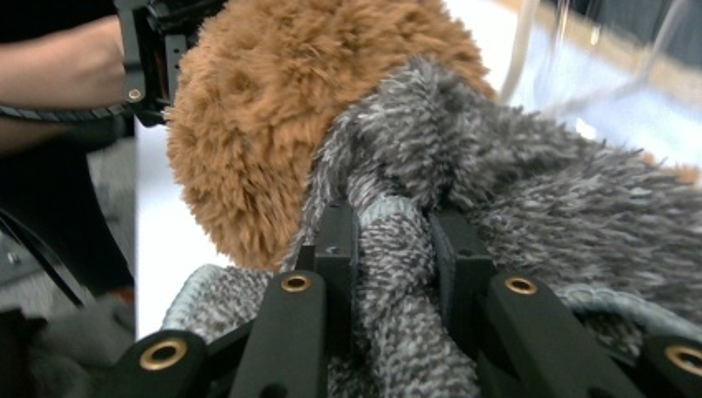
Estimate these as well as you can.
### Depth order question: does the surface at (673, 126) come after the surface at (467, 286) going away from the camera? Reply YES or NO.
YES

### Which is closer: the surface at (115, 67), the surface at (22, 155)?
the surface at (115, 67)

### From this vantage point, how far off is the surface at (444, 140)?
93 millimetres

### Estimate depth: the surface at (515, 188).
91 millimetres

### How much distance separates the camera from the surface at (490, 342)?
67 millimetres

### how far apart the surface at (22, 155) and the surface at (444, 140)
425 millimetres

